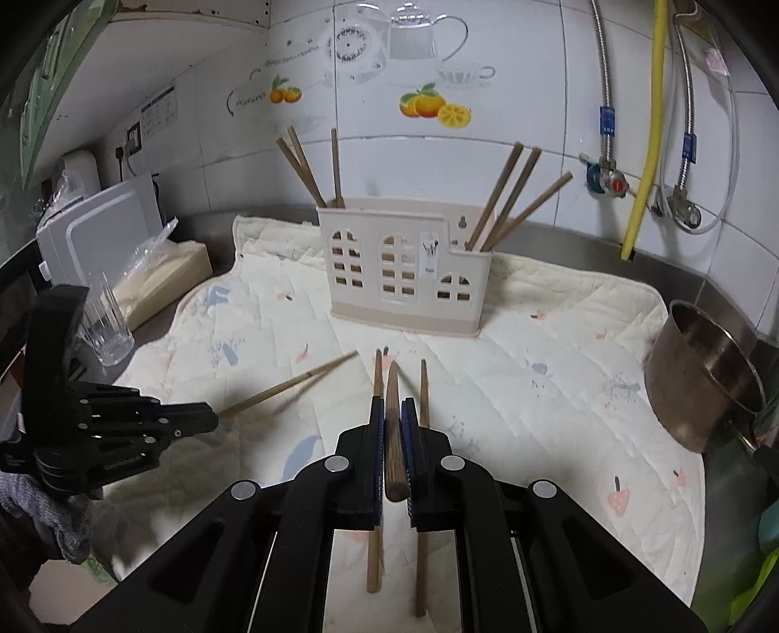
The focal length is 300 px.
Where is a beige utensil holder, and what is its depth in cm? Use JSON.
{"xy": [401, 269], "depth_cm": 31.8}
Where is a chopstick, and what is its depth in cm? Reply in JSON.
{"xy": [528, 168], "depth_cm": 18.9}
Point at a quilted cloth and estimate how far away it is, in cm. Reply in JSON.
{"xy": [545, 394], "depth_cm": 27.0}
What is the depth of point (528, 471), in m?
0.205
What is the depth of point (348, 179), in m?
0.427
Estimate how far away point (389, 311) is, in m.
0.356
